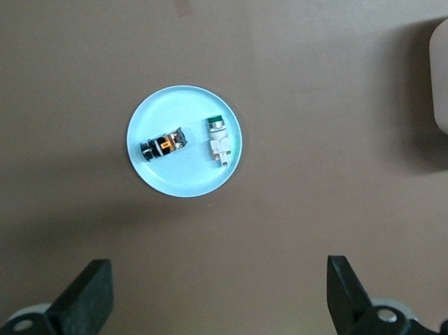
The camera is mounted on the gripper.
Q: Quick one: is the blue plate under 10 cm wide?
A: nope
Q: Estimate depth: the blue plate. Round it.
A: 60 cm
